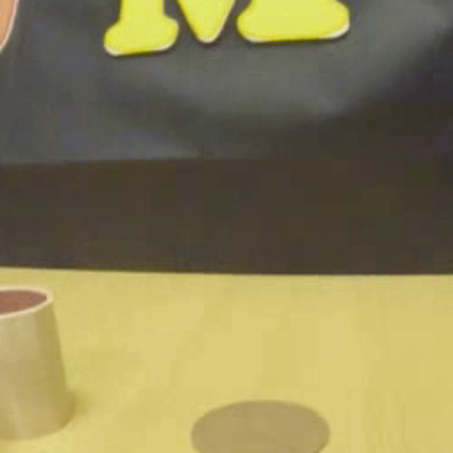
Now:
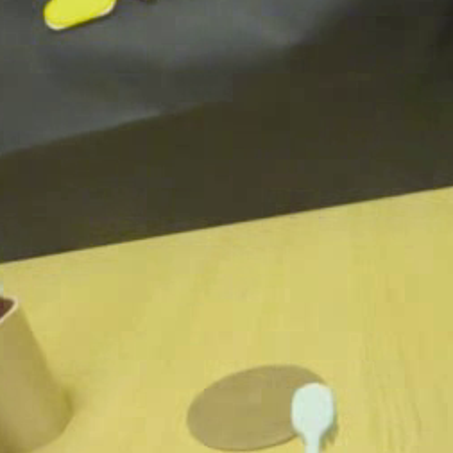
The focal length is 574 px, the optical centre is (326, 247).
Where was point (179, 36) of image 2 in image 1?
[229, 86]
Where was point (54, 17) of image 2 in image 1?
[114, 41]
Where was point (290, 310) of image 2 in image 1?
[294, 357]
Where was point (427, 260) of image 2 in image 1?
[424, 331]
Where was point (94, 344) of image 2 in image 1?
[97, 357]
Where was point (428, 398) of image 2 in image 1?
[420, 446]
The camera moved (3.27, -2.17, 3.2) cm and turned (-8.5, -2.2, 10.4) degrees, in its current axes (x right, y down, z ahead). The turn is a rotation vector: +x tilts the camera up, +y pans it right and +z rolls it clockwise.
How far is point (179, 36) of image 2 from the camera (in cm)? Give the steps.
In image 1: (229, 86)
Lens distortion: too large to triangulate
Estimated depth ≈ 65.1 cm
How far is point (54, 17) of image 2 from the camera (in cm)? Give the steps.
In image 1: (114, 41)
Lens distortion: too large to triangulate
Estimated depth ≈ 64.6 cm
